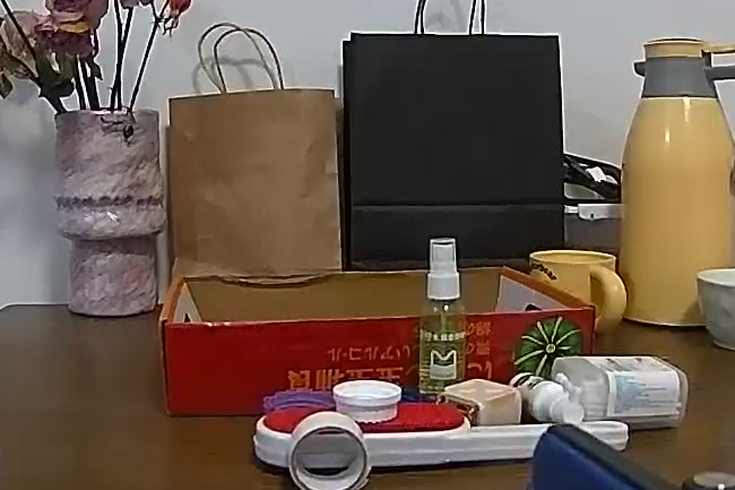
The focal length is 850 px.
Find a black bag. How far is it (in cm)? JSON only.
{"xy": [450, 126], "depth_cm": 95.4}
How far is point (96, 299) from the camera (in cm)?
98.0
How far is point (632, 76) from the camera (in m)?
1.051
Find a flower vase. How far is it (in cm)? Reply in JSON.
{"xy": [111, 181], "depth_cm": 95.4}
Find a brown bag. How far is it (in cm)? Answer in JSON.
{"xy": [249, 161], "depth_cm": 101.0}
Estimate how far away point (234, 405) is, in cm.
60.7
